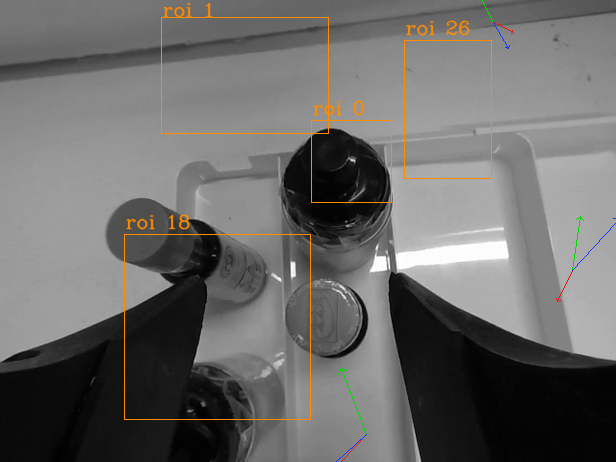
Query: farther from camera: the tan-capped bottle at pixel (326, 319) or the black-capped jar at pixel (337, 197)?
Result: the black-capped jar
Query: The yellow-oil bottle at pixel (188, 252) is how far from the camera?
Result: about 6.7 in
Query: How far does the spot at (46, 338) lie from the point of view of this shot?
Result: about 12.0 in
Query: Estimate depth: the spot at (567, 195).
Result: about 11.5 in
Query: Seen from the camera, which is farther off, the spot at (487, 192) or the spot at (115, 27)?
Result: the spot at (115, 27)
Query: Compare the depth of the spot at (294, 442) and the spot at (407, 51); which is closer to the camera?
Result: the spot at (294, 442)
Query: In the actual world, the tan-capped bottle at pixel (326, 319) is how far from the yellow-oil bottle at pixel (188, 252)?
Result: about 2.9 in
